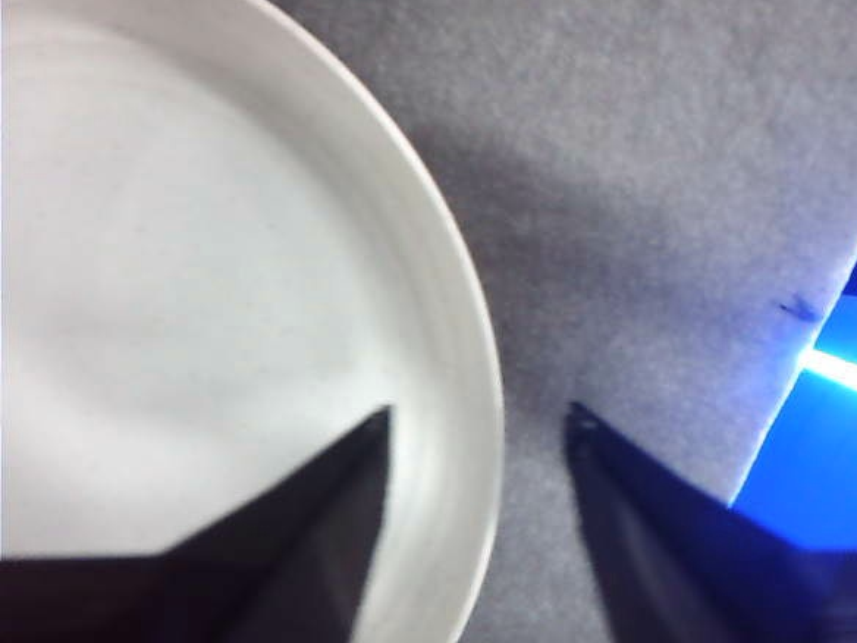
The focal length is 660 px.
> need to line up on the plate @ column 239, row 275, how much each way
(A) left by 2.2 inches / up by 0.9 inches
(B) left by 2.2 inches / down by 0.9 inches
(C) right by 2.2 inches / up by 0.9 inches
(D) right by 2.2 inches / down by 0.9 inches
(A) left by 2.2 inches / up by 0.9 inches
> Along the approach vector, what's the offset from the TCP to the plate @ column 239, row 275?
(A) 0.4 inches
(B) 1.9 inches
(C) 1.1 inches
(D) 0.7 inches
(C) 1.1 inches
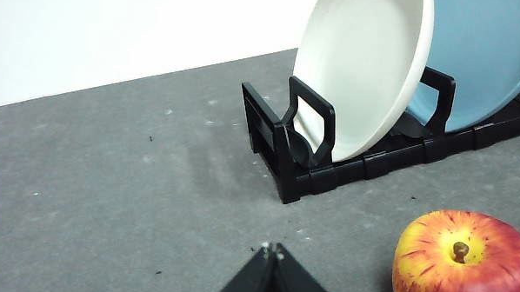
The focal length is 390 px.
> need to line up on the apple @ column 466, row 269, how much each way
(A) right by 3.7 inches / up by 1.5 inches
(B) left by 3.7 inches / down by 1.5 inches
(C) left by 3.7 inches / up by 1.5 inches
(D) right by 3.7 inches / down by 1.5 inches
(D) right by 3.7 inches / down by 1.5 inches
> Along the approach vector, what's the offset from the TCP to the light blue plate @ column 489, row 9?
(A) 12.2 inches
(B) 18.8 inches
(A) 12.2 inches
